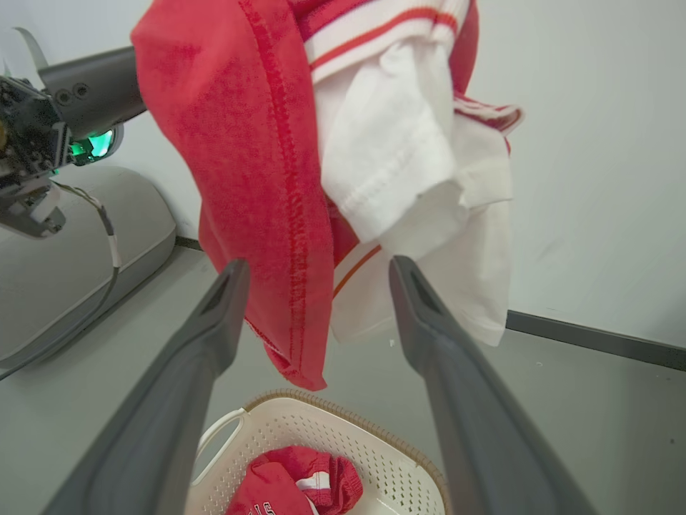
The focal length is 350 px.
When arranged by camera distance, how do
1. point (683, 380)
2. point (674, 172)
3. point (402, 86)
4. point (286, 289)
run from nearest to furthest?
1. point (402, 86)
2. point (286, 289)
3. point (674, 172)
4. point (683, 380)

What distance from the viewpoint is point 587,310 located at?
22.03 inches

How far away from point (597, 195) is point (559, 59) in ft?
0.55

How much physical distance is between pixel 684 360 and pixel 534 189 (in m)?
0.33

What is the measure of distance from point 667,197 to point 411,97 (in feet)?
1.58

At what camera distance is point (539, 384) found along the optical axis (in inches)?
21.66

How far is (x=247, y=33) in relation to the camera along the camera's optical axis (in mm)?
87

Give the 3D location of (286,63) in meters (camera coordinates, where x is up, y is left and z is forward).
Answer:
(0.051, 0.015, 0.091)

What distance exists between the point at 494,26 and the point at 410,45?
0.41m

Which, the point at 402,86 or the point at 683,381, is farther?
the point at 683,381

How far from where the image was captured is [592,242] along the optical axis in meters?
0.50

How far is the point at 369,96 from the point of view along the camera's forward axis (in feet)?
0.29

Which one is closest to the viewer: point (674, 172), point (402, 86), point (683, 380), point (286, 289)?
point (402, 86)

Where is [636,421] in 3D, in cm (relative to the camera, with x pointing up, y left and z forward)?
(-22.1, -39.4, 51.2)

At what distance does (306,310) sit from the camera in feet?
0.41

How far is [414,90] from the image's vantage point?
0.08 metres

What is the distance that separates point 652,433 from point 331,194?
623mm

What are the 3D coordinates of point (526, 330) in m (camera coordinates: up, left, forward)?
(-0.125, -0.311, 0.646)

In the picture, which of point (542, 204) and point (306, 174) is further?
point (542, 204)

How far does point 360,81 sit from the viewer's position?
9.2 centimetres

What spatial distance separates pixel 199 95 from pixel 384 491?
0.49m

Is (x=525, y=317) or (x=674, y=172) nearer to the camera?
(x=674, y=172)

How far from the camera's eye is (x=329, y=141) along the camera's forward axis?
97 millimetres
